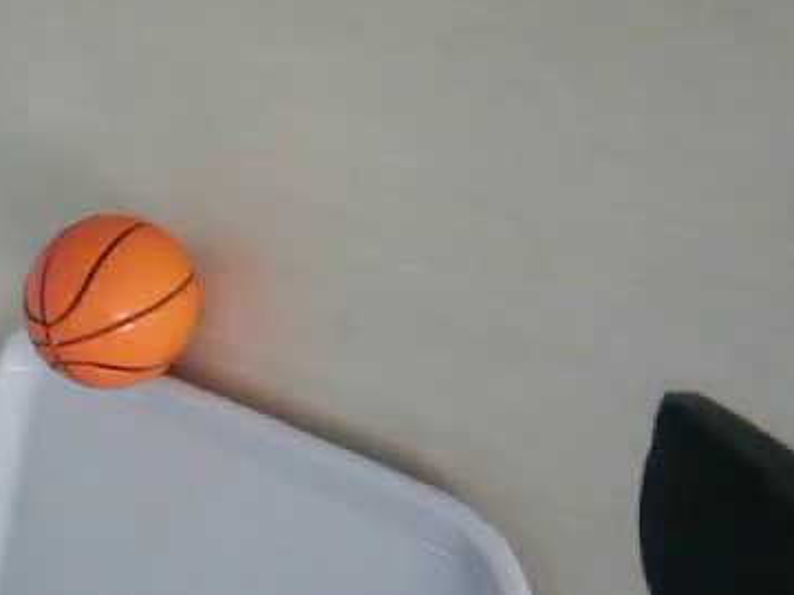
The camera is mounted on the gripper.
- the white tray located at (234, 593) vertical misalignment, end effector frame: down 6.7 inches
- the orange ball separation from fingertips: 8.3 inches
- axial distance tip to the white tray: 7.1 inches
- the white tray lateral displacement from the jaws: left 0.4 inches
